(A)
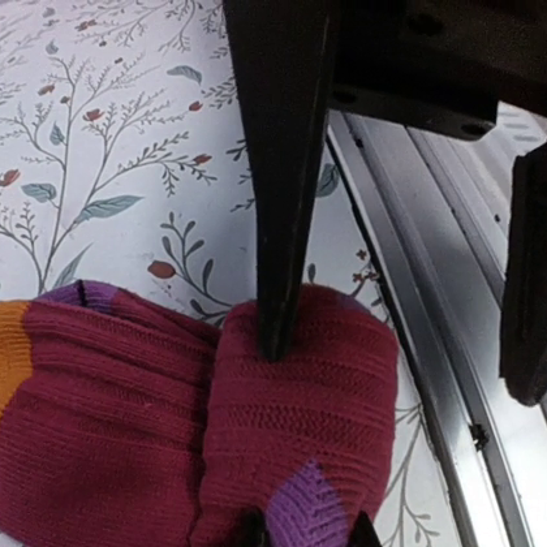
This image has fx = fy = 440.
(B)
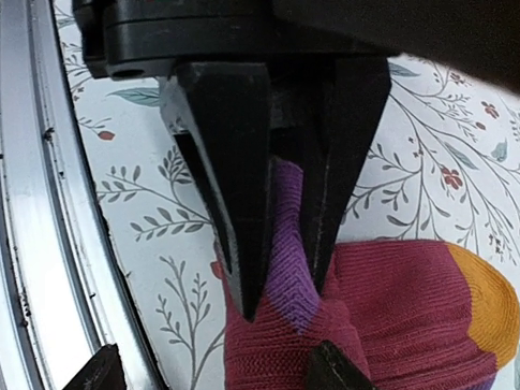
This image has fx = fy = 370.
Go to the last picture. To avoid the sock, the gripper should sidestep left.
